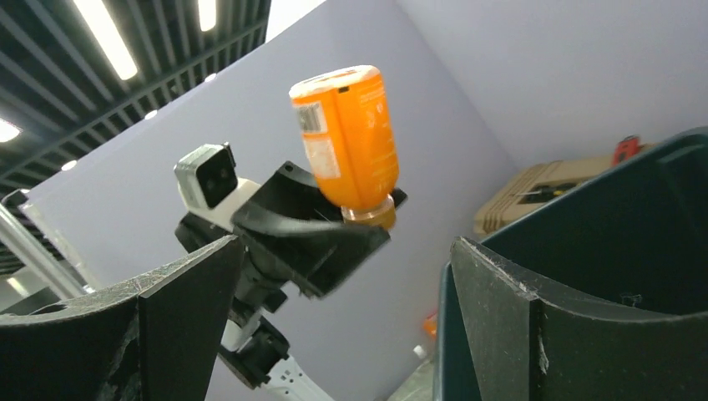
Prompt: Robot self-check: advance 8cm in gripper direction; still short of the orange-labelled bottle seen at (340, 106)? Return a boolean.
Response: true

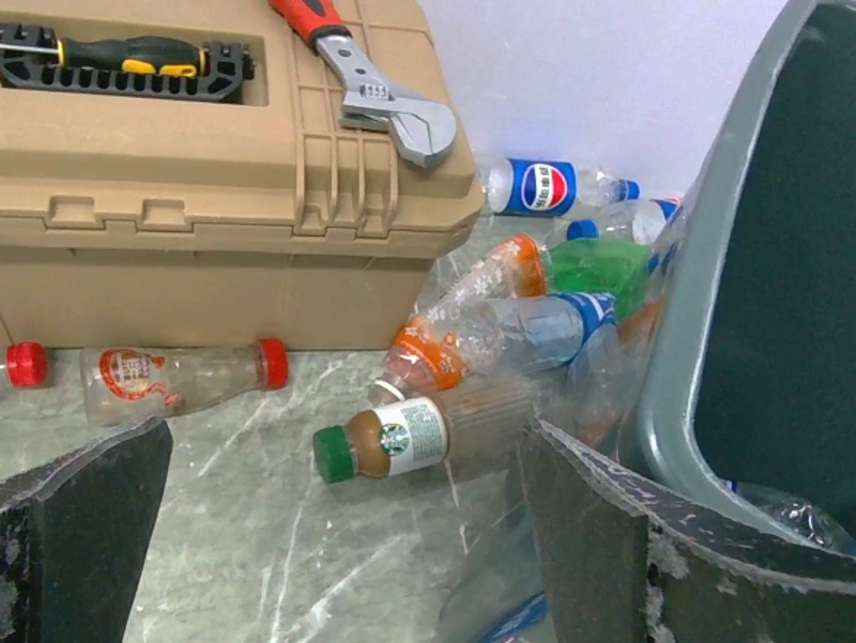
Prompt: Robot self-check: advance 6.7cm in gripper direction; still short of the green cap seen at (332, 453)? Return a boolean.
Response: true

